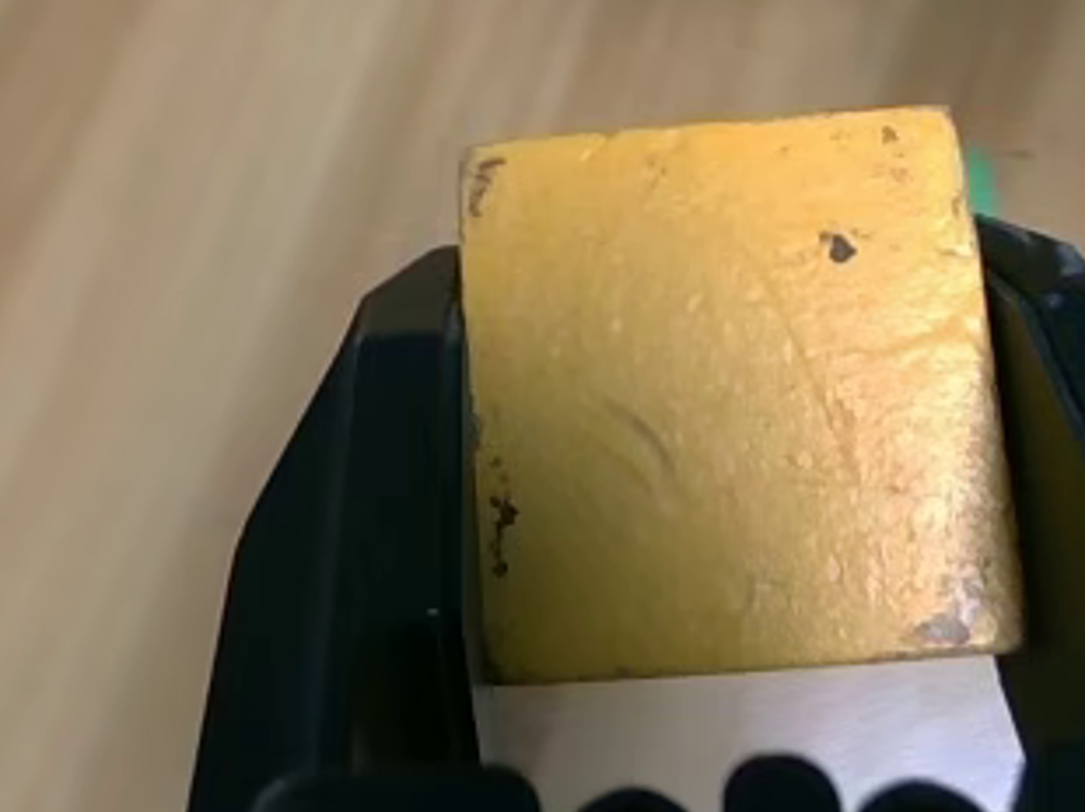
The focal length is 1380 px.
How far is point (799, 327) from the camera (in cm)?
11.0
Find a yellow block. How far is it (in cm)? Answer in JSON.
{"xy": [726, 320], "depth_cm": 11.1}
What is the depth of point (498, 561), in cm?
10.8
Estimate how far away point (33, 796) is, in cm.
25.7
